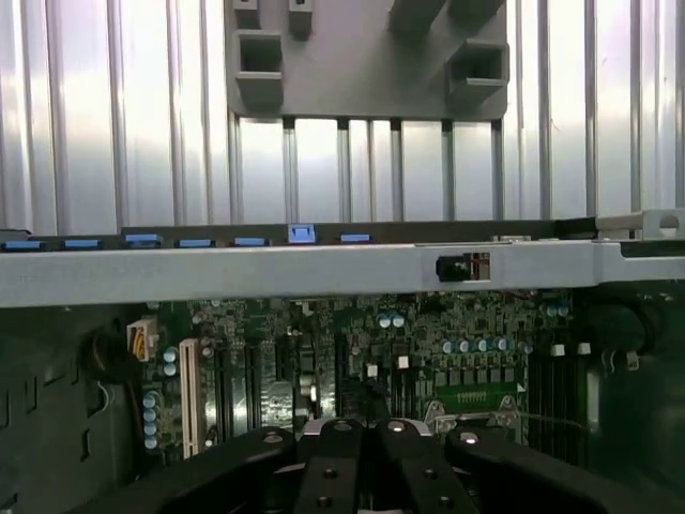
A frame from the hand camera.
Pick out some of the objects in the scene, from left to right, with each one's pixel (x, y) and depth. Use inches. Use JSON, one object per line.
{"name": "gray plastic fixture", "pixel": [258, 74], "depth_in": 10.3}
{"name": "gray plastic fixture", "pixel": [478, 70], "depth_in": 11.7}

